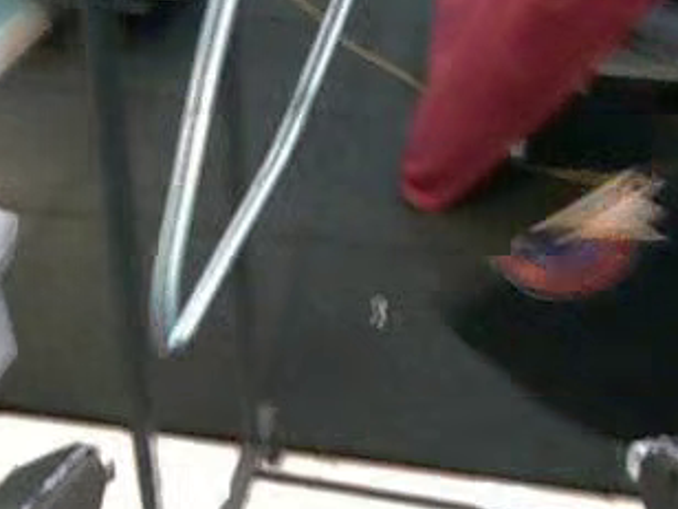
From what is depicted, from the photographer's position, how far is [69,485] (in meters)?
0.094

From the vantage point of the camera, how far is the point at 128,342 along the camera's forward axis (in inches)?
24.15

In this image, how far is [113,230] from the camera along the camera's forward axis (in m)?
0.580

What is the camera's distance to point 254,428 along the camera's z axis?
3.264 ft
